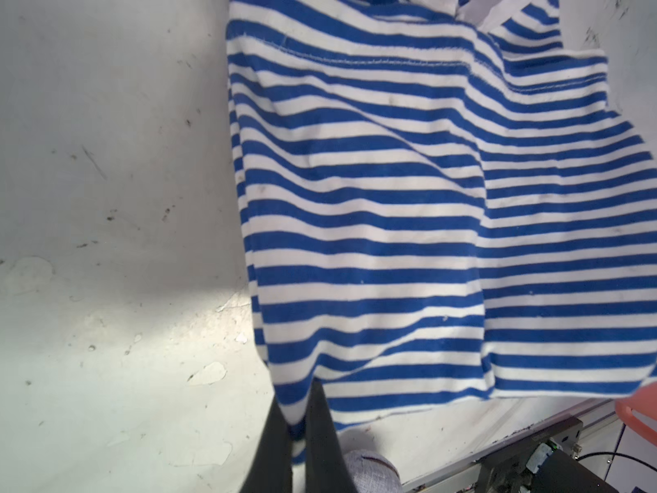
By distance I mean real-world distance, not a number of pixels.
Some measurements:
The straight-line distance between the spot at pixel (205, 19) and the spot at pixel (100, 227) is 87 millimeters.
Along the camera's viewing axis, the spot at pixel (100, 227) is 100 millimeters out.
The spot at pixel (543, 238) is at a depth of 158 millimeters.
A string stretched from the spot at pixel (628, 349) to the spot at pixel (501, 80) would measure 135 millimeters.
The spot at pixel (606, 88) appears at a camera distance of 187 millimeters.
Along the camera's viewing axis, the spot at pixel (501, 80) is 162 millimeters out.
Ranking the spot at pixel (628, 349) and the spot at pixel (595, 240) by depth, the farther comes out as the spot at pixel (595, 240).
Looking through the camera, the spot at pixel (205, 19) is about 103 millimeters away.
